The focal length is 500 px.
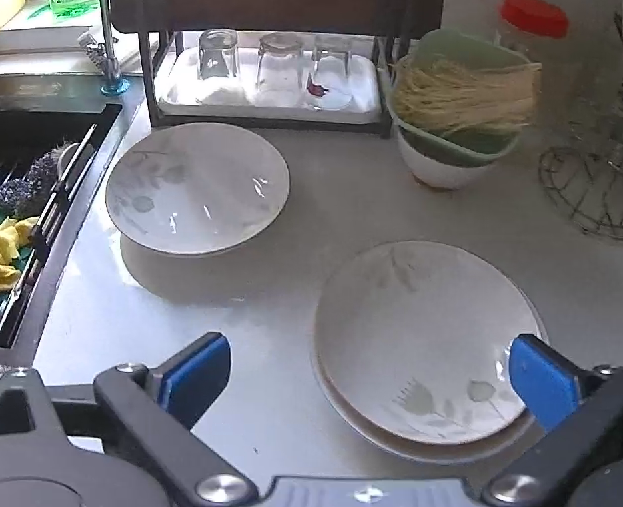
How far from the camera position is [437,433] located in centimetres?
35.6

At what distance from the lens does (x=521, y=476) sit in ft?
0.200

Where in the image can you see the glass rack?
(266,6)

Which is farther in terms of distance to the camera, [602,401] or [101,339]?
[101,339]

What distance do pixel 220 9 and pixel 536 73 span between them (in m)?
0.342

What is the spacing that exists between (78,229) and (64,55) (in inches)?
14.81

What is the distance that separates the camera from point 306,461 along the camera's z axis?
1.142 feet

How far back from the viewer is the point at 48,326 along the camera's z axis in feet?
1.312

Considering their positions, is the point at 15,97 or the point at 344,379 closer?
the point at 344,379

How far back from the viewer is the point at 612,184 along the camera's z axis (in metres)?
0.573

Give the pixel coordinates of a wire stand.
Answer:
(605,185)

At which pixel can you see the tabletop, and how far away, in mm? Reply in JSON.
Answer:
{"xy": [266, 393], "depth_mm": 381}

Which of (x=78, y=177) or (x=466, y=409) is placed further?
(x=78, y=177)

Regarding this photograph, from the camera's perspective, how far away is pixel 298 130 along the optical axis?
589 mm

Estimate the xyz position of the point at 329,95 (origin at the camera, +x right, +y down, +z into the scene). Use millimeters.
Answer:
(20, -194, 600)

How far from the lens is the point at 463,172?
18.83 inches

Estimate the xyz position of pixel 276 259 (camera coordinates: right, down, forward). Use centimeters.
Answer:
(-3.3, 0.5, 46.7)

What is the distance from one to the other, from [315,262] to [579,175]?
0.374 meters

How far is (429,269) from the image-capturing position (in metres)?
0.435

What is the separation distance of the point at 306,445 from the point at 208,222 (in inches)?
9.30
